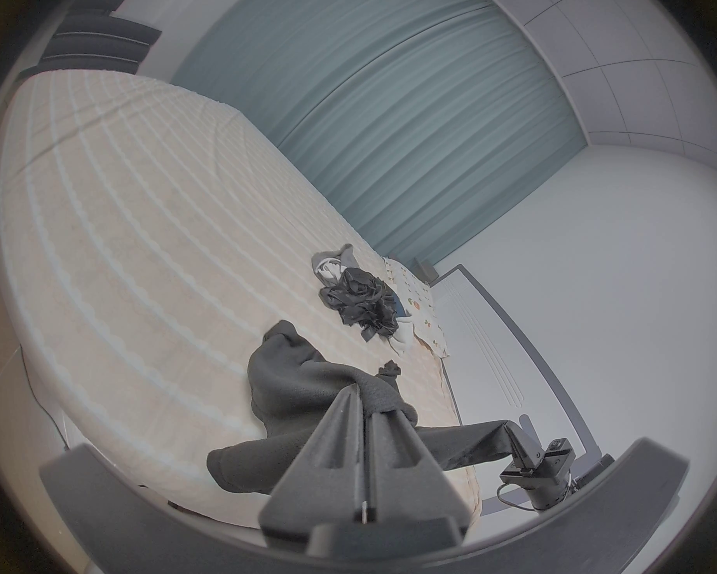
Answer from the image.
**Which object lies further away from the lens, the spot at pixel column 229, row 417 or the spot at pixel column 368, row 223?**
The spot at pixel column 368, row 223

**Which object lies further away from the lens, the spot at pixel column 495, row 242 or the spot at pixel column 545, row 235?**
The spot at pixel column 495, row 242

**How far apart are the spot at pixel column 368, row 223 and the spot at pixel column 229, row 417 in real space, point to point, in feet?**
5 feet

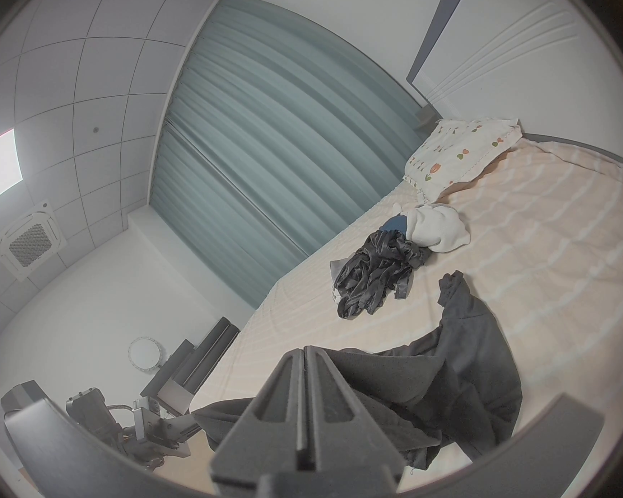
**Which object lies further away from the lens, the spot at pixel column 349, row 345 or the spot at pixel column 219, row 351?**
The spot at pixel column 219, row 351

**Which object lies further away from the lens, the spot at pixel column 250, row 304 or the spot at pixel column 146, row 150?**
The spot at pixel column 250, row 304

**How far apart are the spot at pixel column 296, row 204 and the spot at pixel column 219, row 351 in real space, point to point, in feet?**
8 feet

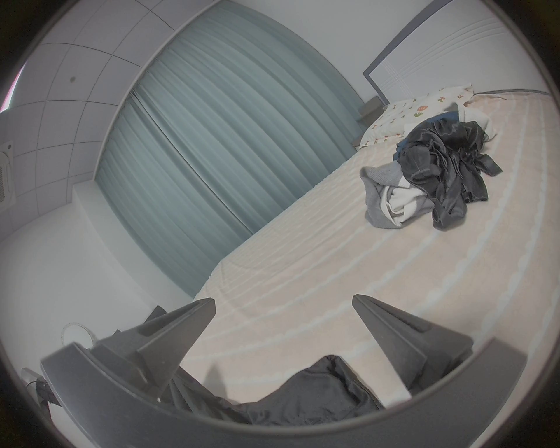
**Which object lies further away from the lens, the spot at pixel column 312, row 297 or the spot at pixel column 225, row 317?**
The spot at pixel column 225, row 317

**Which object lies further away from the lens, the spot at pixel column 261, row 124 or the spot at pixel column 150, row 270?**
The spot at pixel column 150, row 270

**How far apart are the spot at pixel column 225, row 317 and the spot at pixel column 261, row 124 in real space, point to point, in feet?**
5 feet

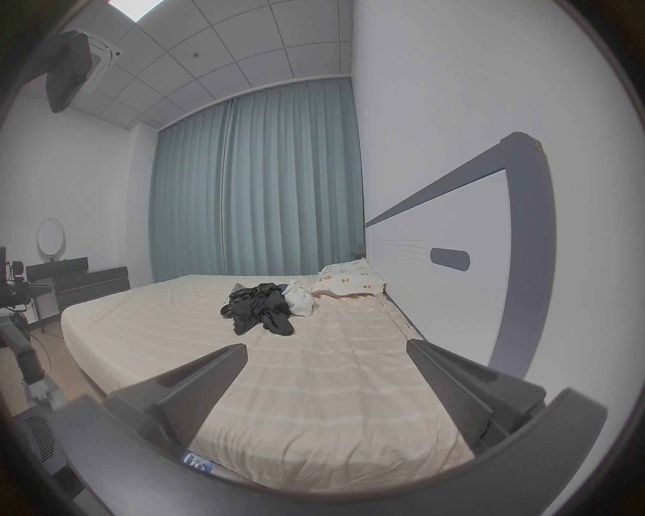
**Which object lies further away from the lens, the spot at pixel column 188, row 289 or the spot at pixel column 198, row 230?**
The spot at pixel column 198, row 230

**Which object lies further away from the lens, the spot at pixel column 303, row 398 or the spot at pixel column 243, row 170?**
The spot at pixel column 243, row 170

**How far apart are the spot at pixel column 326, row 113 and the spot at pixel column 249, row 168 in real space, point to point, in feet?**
4 feet

